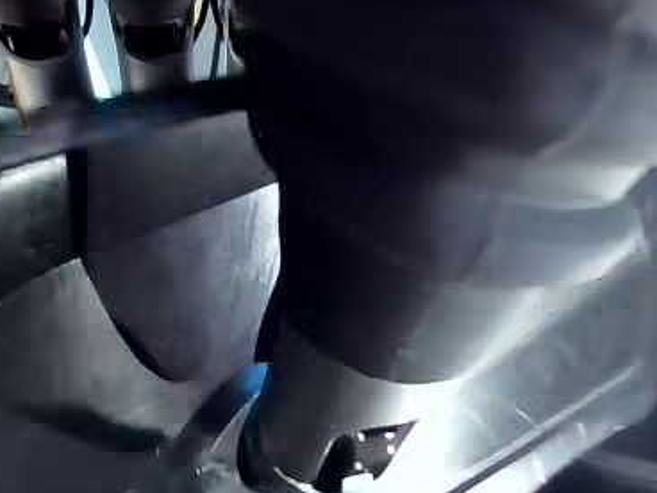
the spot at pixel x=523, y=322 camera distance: 89 mm
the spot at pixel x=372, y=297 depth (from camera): 84 mm
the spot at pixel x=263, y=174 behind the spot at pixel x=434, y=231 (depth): 27 mm
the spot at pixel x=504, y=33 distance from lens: 72 mm
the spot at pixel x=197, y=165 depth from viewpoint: 94 mm
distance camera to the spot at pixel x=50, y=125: 76 mm
